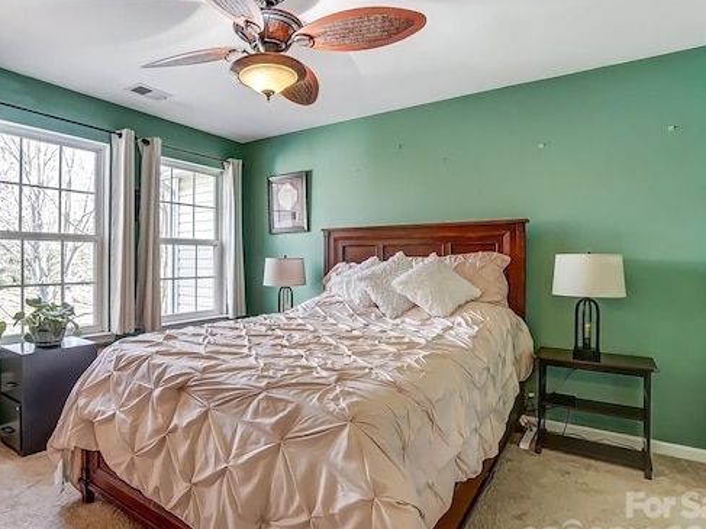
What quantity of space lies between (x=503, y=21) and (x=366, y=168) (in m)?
1.83

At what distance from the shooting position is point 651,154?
9.99 feet

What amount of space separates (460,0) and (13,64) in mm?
2924

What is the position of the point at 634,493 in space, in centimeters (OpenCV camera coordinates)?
(148, 122, 245)

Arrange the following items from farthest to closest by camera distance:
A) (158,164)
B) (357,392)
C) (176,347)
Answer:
(158,164), (176,347), (357,392)

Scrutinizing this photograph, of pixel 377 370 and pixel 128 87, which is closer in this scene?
pixel 377 370

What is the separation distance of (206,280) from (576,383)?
348cm

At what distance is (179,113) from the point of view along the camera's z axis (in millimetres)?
3885

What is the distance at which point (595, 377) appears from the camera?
3162 millimetres

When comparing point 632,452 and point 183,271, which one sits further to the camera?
point 183,271

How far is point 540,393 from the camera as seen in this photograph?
9.80ft

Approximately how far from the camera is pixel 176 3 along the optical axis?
221 centimetres

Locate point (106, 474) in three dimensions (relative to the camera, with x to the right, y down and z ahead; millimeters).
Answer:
(-1194, 1017, 1984)

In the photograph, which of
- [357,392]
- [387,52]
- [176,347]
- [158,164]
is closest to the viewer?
[357,392]

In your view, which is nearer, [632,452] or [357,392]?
[357,392]

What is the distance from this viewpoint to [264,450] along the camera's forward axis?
1374 millimetres

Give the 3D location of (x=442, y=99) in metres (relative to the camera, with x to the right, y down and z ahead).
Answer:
(0.73, -1.38, 3.73)

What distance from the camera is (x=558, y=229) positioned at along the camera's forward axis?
3314 millimetres

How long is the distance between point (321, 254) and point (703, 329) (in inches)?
116

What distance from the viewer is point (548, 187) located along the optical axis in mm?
3358

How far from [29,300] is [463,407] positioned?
2823 millimetres

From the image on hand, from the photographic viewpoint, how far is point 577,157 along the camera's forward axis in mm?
3258

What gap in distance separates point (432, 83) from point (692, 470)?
118 inches
